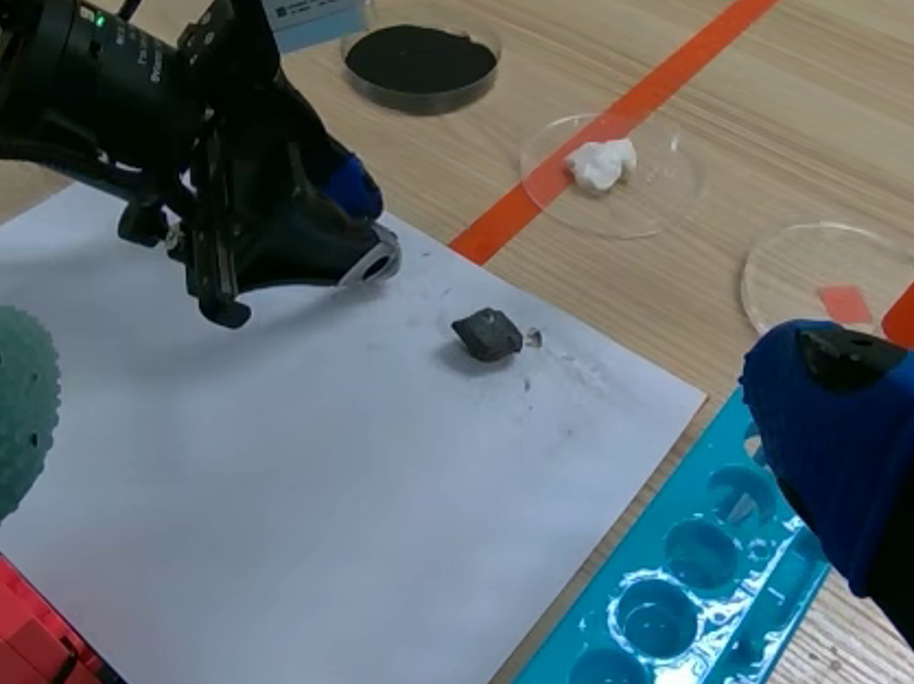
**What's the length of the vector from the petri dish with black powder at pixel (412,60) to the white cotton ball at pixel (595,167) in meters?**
0.134 meters

